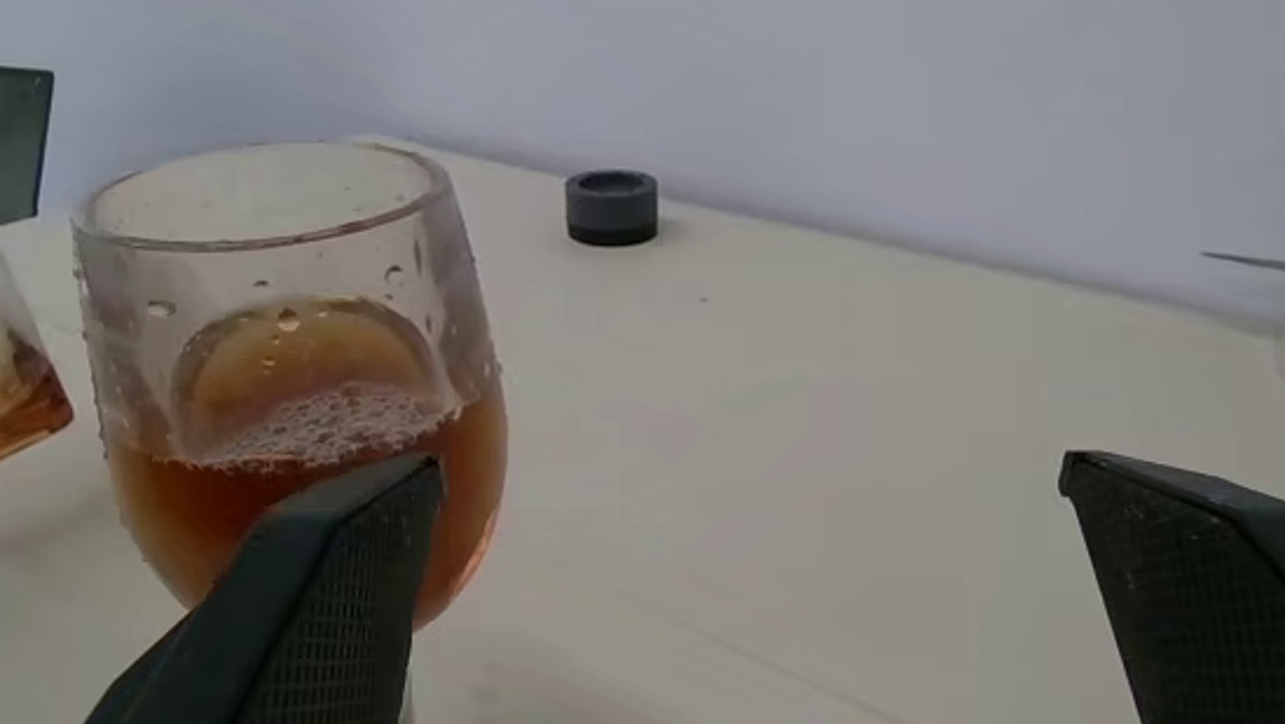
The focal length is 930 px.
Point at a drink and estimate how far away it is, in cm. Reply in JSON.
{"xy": [296, 390], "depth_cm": 14.6}
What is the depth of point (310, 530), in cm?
7.5
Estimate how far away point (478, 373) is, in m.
0.172
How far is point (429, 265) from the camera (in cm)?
15.6
